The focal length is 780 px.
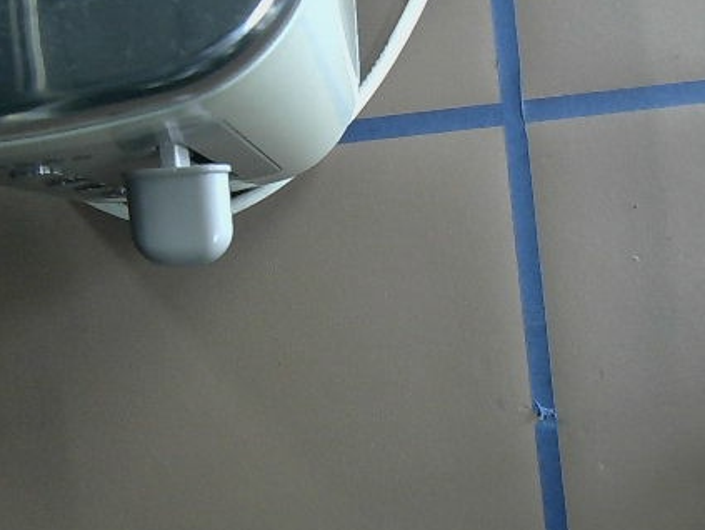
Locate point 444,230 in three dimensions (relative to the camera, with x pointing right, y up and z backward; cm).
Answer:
(4.1, 1.5, -34.3)

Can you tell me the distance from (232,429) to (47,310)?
9.7 centimetres

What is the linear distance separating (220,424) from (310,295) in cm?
7.0

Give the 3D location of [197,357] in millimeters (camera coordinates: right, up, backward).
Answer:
(-69, -41, -349)

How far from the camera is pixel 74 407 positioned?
35.2 cm

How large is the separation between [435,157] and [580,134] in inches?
2.54

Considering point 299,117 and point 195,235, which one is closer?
point 195,235

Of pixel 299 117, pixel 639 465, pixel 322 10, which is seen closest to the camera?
pixel 322 10

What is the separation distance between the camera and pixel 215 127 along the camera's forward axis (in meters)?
0.203

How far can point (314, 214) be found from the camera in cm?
34.6

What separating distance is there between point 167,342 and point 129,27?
206 millimetres

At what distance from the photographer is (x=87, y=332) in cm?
35.2

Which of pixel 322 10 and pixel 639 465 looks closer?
pixel 322 10

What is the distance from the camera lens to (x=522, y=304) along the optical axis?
34.0 centimetres

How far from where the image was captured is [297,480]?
0.346 m

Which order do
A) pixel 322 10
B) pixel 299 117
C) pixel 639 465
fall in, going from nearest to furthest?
pixel 322 10, pixel 299 117, pixel 639 465

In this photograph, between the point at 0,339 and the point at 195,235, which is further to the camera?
the point at 0,339

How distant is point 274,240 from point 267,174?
5.6cm

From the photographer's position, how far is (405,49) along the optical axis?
0.344 m

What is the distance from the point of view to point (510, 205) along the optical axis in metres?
0.341

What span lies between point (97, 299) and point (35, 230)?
0.040 meters

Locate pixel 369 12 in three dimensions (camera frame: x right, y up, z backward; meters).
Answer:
(0.008, 0.110, -0.344)

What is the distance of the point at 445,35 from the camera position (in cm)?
34.3
